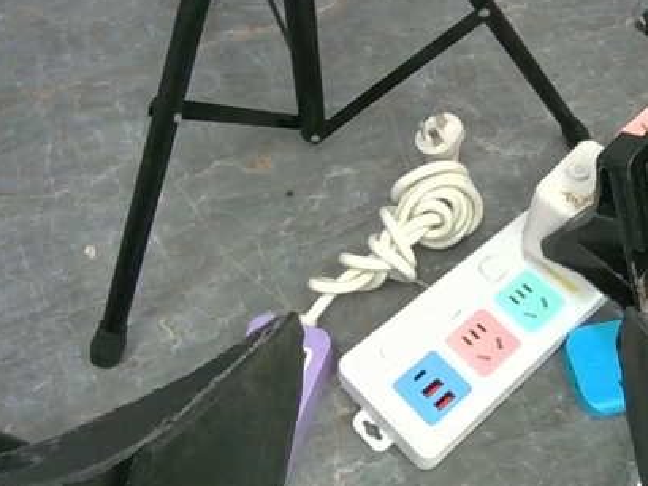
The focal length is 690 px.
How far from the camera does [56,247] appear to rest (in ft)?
1.617

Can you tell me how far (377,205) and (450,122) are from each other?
0.258ft

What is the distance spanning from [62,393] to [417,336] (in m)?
0.207

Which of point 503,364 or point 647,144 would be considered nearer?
point 647,144

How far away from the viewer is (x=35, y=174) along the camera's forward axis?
0.529 metres

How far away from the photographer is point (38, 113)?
1.840ft

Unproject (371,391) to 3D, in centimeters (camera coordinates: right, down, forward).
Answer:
(2.8, 8.3, 38.6)

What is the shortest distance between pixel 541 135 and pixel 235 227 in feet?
0.795

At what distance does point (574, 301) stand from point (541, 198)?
0.267 ft

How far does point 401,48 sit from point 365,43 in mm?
31

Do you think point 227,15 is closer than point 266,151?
No

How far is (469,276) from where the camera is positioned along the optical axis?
0.423 m

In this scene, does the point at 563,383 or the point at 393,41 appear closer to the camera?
the point at 563,383

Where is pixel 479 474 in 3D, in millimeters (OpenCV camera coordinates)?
(89, 133, 384)

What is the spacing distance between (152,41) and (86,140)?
11.1 cm

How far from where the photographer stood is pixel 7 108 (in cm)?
56.5

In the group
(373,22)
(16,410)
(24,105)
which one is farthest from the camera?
(373,22)

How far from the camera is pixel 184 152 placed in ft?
1.747

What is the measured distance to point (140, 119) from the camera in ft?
1.816

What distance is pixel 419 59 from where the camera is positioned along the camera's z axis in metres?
0.441

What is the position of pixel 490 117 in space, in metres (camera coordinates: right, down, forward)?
(0.133, -0.100, 0.536)

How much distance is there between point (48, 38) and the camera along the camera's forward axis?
60.7cm

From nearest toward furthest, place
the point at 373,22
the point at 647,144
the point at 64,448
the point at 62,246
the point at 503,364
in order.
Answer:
the point at 64,448
the point at 647,144
the point at 503,364
the point at 62,246
the point at 373,22
